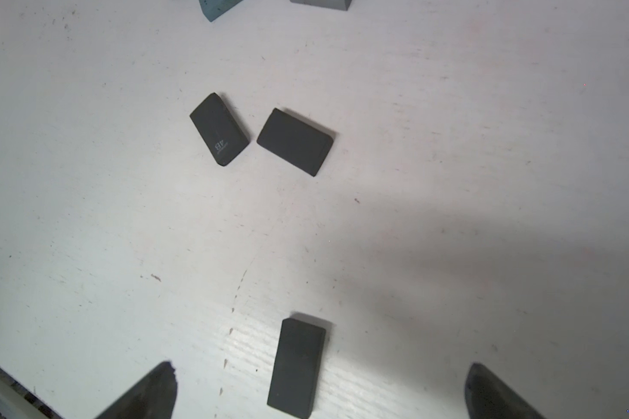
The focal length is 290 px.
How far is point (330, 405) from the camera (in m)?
0.162
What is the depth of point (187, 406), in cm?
18.8
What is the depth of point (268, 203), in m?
0.191
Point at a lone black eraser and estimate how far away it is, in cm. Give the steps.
Position in the image: (297, 370)
Edge pixels: (275, 360), (320, 370)
Apparent size = sqrt((320 - 275)^2 + (370 - 360)^2) = 46 px
Real size: about 2.6 cm
Distance from the camera = focal length * real size / apparent size = 290 * 2.6 / 46 = 16.4 cm
